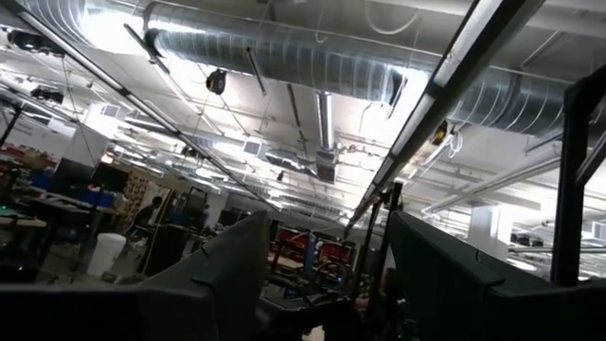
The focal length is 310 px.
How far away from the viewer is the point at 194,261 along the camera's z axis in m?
0.07

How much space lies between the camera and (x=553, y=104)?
2317 millimetres

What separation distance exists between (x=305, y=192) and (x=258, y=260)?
6.01 meters

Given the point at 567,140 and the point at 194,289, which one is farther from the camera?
the point at 567,140

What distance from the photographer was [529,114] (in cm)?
239.6

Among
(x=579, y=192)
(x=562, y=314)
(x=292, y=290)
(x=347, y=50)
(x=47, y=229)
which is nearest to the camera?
(x=562, y=314)

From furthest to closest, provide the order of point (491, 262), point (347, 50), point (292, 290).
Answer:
point (292, 290) > point (347, 50) > point (491, 262)

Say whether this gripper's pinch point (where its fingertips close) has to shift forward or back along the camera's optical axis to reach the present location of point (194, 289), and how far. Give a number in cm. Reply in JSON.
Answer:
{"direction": "back", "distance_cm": 5.3}

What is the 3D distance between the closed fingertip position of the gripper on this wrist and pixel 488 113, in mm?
2847

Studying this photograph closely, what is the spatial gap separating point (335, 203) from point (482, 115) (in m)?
3.76

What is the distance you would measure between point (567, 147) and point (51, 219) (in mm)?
4553

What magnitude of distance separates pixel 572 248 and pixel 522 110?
86.81 inches

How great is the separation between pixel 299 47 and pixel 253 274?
8.538 feet

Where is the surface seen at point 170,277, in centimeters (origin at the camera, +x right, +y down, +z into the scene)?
(-2.7, 2.1, 6.1)

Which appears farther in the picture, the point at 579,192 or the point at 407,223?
the point at 579,192

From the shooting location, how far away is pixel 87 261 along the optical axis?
489.6cm

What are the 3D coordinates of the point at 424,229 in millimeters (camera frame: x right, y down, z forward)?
(34, 16, 88)

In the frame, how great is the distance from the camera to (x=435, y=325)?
0.250 ft

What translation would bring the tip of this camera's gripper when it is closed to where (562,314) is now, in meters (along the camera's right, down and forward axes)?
(0.027, 0.001, -0.066)

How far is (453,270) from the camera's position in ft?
0.23

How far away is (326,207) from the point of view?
6.01 meters

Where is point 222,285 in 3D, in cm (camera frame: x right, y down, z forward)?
(-1.6, 2.2, 6.1)

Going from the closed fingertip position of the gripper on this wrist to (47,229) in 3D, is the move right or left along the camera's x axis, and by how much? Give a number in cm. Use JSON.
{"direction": "left", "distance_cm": 294.6}

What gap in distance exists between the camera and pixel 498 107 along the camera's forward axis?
2419 mm

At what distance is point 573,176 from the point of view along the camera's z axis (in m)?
0.67

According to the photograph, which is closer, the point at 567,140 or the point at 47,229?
the point at 567,140
